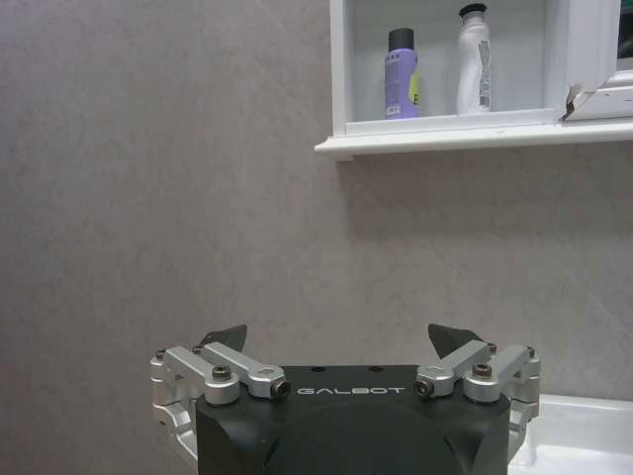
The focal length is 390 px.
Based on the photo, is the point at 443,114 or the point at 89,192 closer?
the point at 443,114

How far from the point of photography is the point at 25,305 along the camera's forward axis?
0.709 meters

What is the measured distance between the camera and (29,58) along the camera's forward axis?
2.085 feet

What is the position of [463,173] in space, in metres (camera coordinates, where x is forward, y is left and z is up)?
(0.576, -0.215, 0.102)

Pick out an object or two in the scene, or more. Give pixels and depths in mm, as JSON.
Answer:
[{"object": "lilac bottle", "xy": [403, 74], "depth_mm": 446}, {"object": "white bottle", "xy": [474, 61], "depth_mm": 432}]

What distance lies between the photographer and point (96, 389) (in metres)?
0.703

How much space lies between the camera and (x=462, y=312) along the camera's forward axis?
1.980 ft

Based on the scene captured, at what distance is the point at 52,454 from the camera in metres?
0.749

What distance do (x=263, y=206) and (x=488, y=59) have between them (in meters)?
0.353

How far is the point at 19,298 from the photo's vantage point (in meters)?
0.710

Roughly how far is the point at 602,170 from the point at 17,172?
3.052 ft

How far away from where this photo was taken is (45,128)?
0.646 meters

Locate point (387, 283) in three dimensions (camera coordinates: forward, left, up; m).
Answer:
(0.632, -0.112, -0.066)

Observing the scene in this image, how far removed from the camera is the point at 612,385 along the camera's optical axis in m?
0.567

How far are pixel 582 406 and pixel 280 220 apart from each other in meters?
0.516

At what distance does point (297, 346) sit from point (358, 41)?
48.5 cm

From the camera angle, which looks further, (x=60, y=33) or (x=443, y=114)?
(x=60, y=33)
